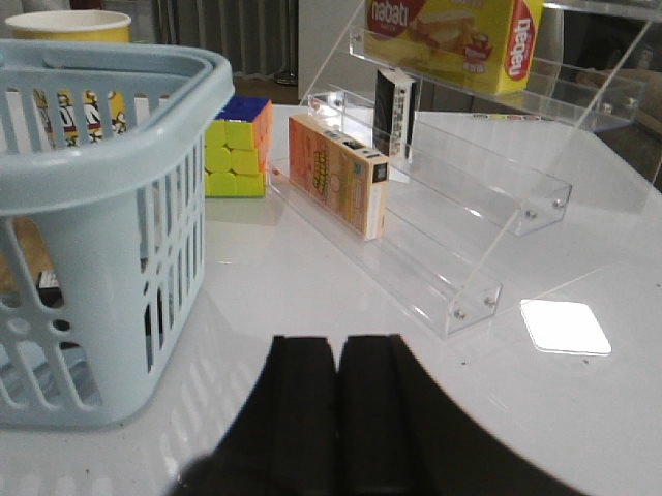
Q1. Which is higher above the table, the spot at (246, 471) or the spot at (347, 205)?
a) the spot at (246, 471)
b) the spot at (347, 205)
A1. a)

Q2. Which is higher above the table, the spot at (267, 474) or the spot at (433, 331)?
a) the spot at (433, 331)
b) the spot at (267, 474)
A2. b)

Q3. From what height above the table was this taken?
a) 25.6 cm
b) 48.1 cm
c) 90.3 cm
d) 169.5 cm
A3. a)

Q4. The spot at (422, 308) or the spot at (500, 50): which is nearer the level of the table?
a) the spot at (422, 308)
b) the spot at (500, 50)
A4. a)

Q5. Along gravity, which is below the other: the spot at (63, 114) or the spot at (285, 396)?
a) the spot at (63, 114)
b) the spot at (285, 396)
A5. a)

